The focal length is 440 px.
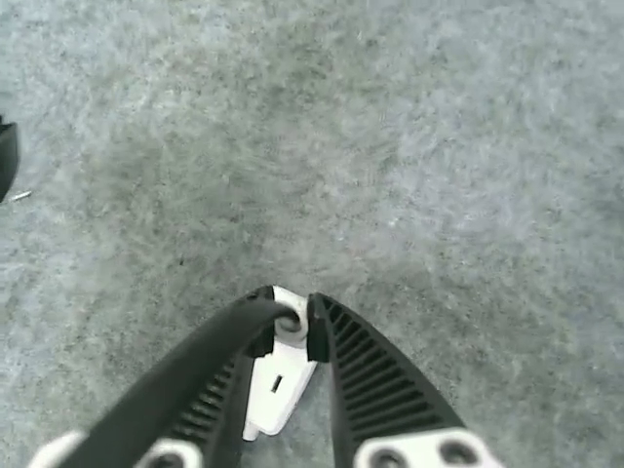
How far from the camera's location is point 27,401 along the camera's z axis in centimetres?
19.3

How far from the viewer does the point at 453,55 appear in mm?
185

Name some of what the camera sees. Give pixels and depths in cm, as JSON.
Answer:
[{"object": "white two-prong plug", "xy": [278, 375], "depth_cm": 16.5}]

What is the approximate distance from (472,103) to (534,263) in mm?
69

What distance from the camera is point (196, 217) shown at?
0.644 ft

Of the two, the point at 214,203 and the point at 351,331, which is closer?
the point at 351,331

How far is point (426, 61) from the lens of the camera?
187 millimetres

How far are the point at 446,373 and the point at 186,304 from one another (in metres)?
0.11

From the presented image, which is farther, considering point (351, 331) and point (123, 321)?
point (123, 321)

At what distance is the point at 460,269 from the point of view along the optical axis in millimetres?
177

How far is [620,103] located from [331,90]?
115mm

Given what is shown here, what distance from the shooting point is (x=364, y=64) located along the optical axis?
191 millimetres

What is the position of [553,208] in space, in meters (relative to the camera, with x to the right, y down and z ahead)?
(0.096, -0.009, 0.174)

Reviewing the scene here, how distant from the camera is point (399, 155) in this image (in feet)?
0.61

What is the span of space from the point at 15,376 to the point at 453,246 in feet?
0.65

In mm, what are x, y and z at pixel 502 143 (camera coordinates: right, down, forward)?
(79, -35, 179)

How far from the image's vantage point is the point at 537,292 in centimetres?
17.2
